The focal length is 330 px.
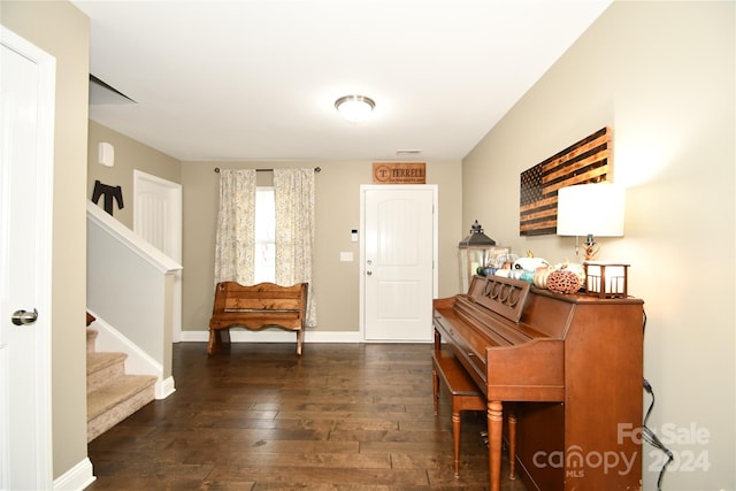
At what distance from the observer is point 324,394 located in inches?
112

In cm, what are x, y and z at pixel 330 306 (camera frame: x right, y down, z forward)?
(-50, 82, 450)

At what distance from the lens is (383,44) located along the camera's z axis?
1.92 meters

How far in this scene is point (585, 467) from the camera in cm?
135

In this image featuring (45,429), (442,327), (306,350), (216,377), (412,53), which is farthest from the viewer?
(306,350)

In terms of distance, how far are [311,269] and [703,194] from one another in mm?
3768

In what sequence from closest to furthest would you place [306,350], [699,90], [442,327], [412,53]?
[699,90] → [412,53] → [442,327] → [306,350]

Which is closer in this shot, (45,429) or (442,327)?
(45,429)

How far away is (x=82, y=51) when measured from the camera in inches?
67.2

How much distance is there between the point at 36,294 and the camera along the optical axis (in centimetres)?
149

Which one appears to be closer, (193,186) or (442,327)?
(442,327)

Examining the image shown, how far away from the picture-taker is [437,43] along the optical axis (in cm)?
190

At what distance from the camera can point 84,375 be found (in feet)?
5.87

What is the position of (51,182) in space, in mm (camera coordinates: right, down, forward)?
(-1455, -290, 1535)

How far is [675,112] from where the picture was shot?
1.27m

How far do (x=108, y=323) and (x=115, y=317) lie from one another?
0.08 meters

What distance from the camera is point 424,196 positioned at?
14.7ft

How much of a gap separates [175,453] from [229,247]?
2.73m

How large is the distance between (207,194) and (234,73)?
8.68 ft

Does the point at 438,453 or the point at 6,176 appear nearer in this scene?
the point at 6,176

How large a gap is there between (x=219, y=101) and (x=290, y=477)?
2.68 m

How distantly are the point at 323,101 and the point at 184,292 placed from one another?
10.9 ft

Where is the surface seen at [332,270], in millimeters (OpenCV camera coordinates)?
(-472, 340, 4496)
